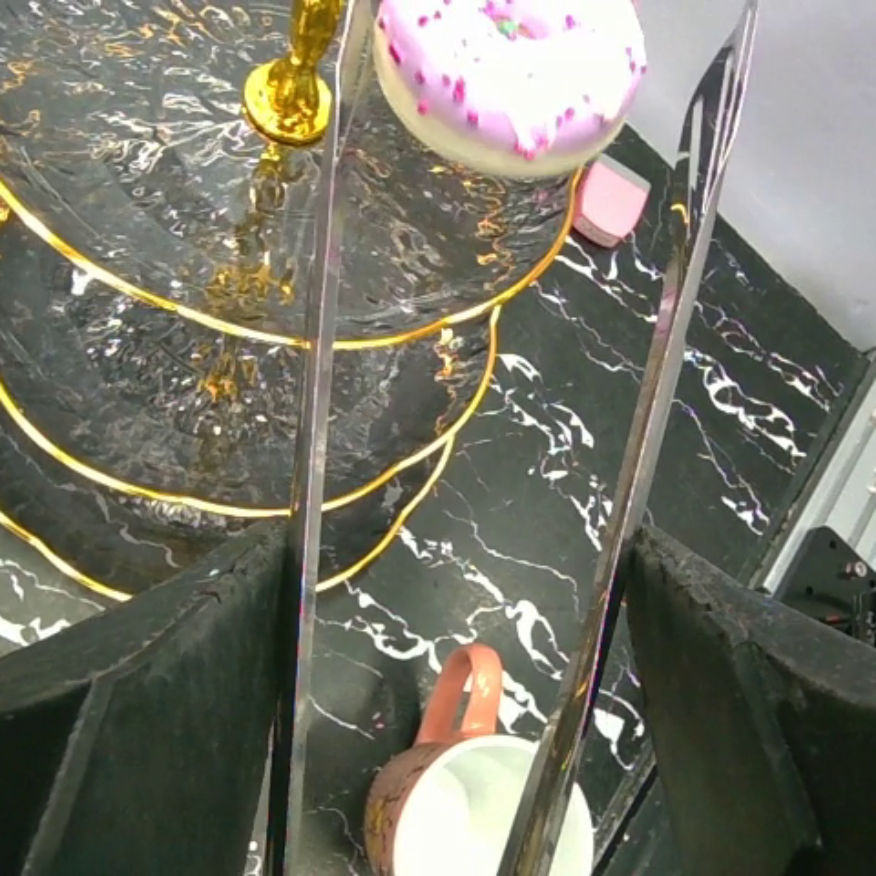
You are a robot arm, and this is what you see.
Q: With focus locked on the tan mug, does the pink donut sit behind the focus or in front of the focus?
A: in front of the focus
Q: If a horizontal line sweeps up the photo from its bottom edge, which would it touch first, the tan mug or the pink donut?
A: the tan mug
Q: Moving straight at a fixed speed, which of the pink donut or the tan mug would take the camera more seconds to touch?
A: the tan mug
